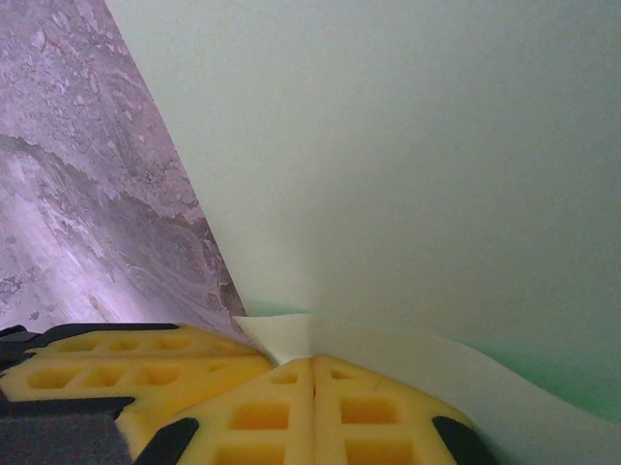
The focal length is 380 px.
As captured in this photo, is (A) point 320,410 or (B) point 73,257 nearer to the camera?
(A) point 320,410

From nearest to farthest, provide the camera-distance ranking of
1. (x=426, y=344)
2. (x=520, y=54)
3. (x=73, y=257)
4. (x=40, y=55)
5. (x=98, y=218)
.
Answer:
(x=520, y=54)
(x=426, y=344)
(x=40, y=55)
(x=98, y=218)
(x=73, y=257)

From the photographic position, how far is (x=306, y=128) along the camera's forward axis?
0.06 meters

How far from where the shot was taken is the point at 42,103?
14.8cm

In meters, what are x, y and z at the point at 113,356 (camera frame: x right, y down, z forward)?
(-0.053, 0.033, 0.100)

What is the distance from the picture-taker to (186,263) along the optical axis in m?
0.12

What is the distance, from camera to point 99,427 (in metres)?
0.07

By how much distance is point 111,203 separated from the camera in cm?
14.5

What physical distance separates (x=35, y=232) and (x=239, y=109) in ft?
1.01

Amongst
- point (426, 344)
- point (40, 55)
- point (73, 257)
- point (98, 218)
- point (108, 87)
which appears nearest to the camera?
point (426, 344)

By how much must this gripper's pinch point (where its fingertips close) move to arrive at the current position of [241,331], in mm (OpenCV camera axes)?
(-23, -5, 23)

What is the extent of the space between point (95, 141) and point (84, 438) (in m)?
0.09

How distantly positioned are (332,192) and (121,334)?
0.09m

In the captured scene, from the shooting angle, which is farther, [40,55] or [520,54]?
[40,55]

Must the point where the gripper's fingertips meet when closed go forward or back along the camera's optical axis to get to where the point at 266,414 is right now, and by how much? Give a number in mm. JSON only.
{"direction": "back", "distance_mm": 21}

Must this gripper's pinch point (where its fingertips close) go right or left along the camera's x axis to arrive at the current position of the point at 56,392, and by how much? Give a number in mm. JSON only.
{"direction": "left", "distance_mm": 57}

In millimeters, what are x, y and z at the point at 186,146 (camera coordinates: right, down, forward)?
(-30, -21, 90)

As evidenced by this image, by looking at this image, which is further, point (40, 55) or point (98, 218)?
point (98, 218)

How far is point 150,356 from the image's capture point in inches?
3.93

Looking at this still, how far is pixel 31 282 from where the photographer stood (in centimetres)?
49.6

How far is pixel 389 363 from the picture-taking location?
0.07 metres

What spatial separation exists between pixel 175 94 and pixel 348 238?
5.1 cm

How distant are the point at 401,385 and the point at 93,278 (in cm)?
21.1

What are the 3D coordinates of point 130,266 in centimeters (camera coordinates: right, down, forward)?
(-7.9, 1.5, 16.5)

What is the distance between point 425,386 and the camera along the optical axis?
0.231 feet

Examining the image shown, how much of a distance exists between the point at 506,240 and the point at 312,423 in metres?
0.04

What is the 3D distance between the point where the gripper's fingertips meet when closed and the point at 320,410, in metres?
0.03
